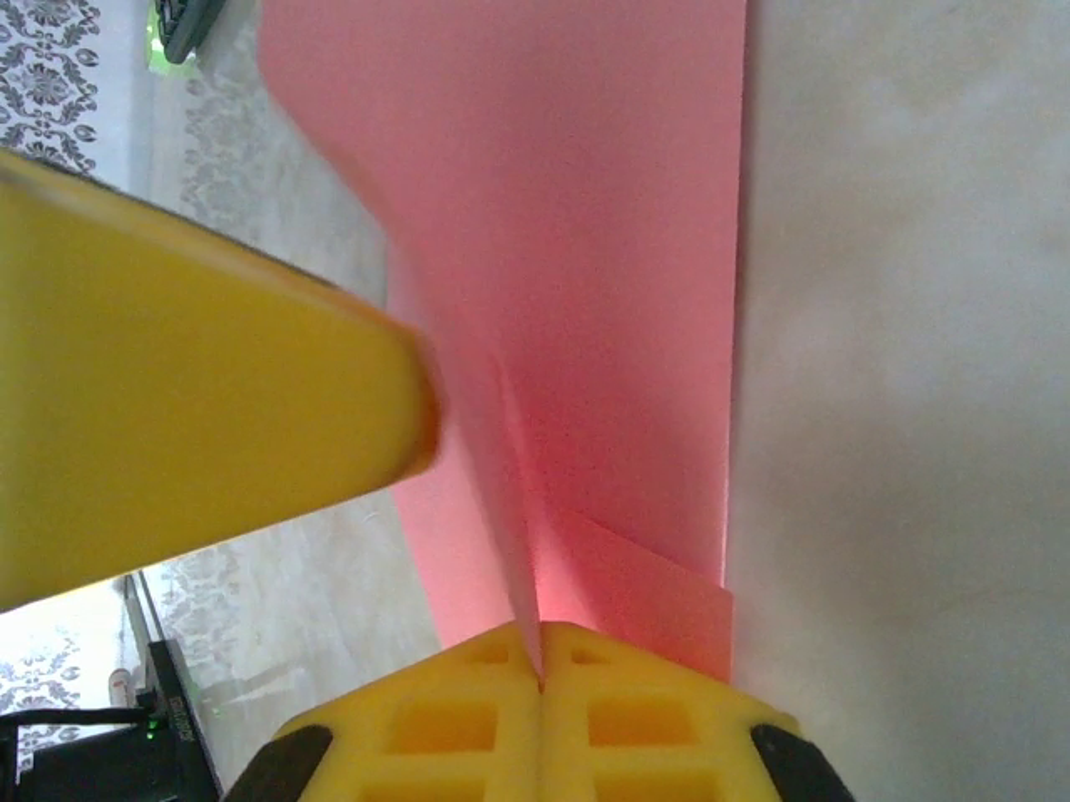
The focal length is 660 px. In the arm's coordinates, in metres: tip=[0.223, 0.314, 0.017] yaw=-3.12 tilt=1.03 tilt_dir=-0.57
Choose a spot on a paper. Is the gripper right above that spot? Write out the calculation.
Paper: pixel (585, 253)
Spot straight below the gripper: (584, 645)
Gap right in the picture ≈ 0.002 m
Gap up in the picture ≈ 0.059 m
Picture right, in the arm's axes = (cos(yaw), sin(yaw)) = (cos(-3.12), sin(-3.12)) = (-1.000, -0.022)
Picture up, in the arm's axes = (-sin(yaw), cos(yaw)) = (0.022, -1.000)
Move = gap right * picture right + gap up * picture up = 0.002 * (-1.000, -0.022) + 0.059 * (0.022, -1.000) = (-0.001, -0.059) m
Goal = tip + move = (0.223, 0.314) + (-0.001, -0.059) = (0.222, 0.255) m
Length of the move = sqrt((-0.001)^2 + (-0.059)^2) = 0.059 m
Lined up (within 0.02 m)? 0.059 >= 0.02, so no
